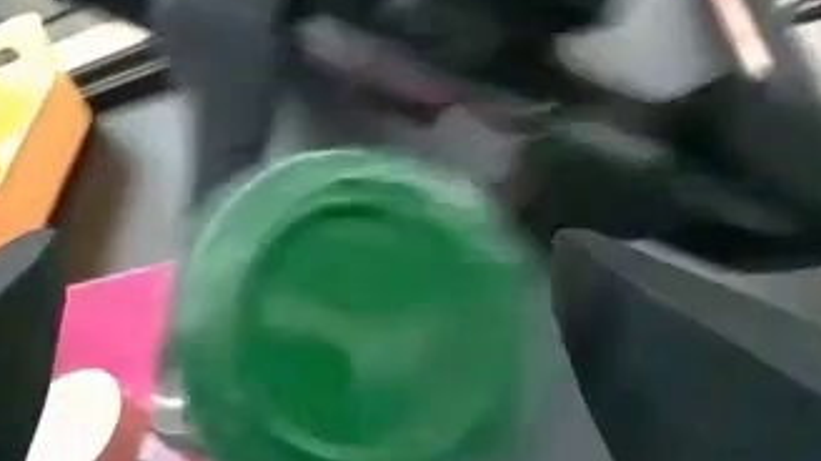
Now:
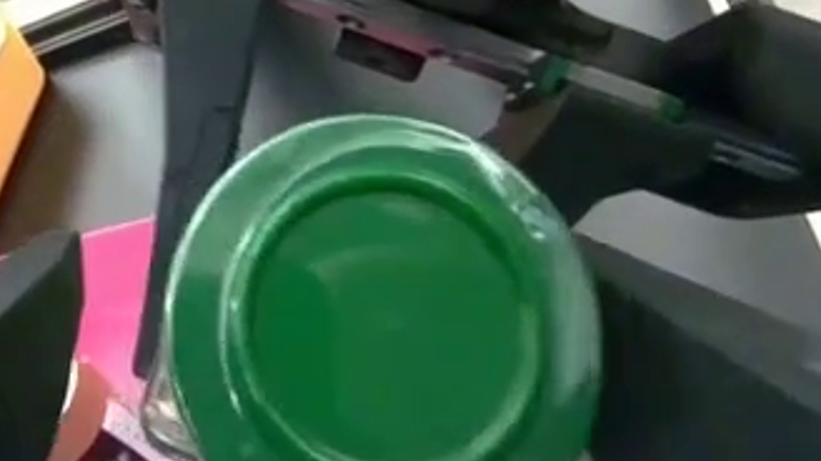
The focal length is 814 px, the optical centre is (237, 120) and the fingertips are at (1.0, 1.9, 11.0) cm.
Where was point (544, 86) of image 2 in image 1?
[541, 139]
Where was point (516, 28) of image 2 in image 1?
[515, 85]
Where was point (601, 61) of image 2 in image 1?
[600, 118]
